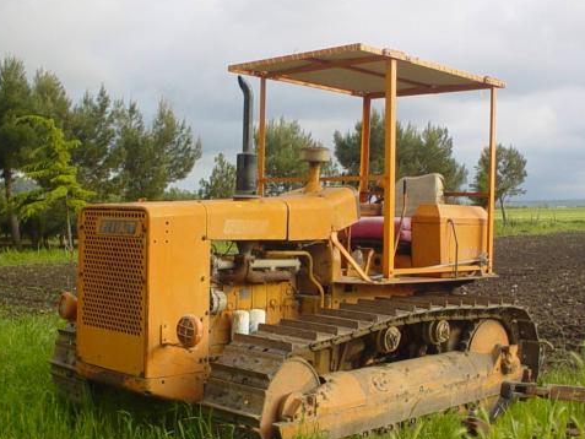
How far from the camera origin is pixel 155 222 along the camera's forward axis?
4.60 metres

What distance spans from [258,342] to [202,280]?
53 centimetres

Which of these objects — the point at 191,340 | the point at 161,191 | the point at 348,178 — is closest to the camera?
the point at 191,340

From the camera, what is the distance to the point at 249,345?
4675 mm

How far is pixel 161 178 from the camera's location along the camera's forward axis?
92.1ft

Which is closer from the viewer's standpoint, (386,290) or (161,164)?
(386,290)

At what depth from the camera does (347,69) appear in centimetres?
645

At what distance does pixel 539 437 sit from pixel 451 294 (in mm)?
2985

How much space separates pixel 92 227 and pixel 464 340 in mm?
3143

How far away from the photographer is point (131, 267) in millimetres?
4678

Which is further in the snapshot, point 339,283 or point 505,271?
point 505,271

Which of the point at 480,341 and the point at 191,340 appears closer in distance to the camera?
the point at 191,340

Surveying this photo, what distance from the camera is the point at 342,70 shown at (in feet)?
21.4

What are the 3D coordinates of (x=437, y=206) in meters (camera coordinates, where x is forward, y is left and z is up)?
(6.26, -1.18, 0.10)

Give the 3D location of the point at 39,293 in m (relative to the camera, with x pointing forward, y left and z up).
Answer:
(13.93, 4.58, -1.34)

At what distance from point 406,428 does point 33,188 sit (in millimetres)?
20818

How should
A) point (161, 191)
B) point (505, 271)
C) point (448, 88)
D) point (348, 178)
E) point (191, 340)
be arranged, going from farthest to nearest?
point (161, 191) → point (505, 271) → point (448, 88) → point (348, 178) → point (191, 340)

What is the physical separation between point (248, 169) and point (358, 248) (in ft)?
4.52

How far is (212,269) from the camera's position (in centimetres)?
504

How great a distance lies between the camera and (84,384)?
17.3ft

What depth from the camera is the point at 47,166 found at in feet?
74.9

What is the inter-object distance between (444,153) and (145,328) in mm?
34364

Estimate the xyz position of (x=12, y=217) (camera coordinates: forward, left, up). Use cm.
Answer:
(2448, 887, 6)
